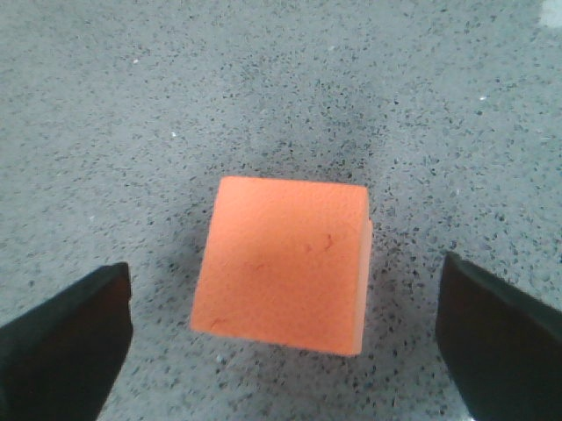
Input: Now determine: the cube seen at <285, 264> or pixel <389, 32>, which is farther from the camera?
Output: Pixel <389, 32> lies farther out.
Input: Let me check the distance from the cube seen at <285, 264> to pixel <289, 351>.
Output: About 7.1 centimeters.
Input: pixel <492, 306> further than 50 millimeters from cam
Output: Yes.
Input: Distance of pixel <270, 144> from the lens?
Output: Around 24.4 centimeters.
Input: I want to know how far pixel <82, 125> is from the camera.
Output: 28.0 centimeters, roughly.
